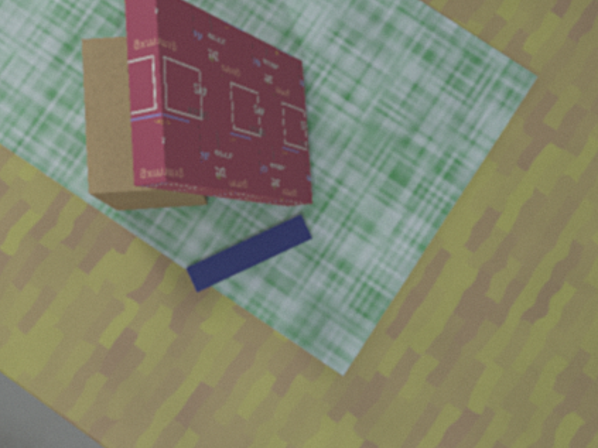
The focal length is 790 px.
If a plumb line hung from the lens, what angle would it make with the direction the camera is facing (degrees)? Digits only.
6

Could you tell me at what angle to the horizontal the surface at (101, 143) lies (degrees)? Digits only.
0

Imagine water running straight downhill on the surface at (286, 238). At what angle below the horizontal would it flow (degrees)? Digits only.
0

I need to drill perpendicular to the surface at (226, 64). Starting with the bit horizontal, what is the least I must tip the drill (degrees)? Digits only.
29

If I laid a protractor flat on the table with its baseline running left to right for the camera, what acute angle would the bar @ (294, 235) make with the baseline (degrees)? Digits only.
25

